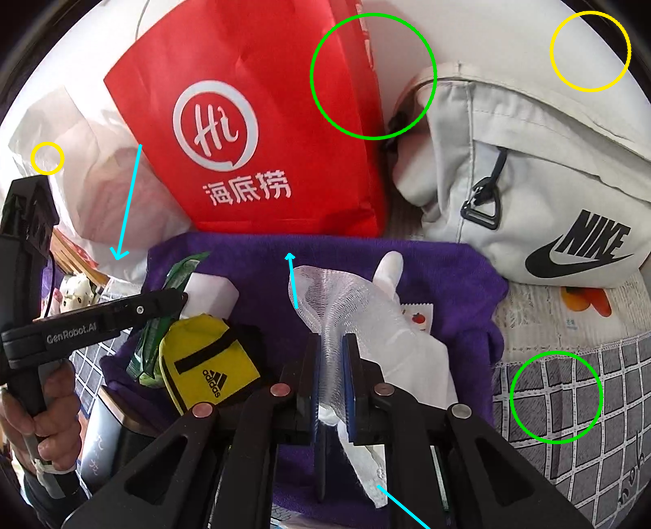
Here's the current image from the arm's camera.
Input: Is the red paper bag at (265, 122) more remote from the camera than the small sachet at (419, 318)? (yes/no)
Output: No
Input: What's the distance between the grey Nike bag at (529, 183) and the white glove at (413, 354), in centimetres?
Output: Approx. 14.6 cm
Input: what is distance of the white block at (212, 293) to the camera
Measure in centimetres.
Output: Approx. 21.8 cm
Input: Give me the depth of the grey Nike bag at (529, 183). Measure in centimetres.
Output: Approx. 12.7 cm
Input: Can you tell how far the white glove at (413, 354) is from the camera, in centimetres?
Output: Approx. 13.5 cm
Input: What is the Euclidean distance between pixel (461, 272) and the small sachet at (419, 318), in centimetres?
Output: Approx. 4.9 cm
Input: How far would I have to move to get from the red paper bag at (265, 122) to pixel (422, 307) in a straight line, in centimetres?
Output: Approx. 18.2 cm
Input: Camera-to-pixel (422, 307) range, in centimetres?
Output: Approx. 18.4 cm
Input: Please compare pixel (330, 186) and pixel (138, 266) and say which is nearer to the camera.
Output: Pixel (330, 186)
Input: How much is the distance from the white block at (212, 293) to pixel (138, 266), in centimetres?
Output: Approx. 15.9 cm
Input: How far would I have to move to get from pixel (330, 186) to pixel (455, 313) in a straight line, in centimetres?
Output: Approx. 13.5 cm
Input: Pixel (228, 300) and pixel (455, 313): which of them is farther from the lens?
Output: Pixel (228, 300)
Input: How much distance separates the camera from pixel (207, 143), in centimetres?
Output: Approx. 16.9 cm
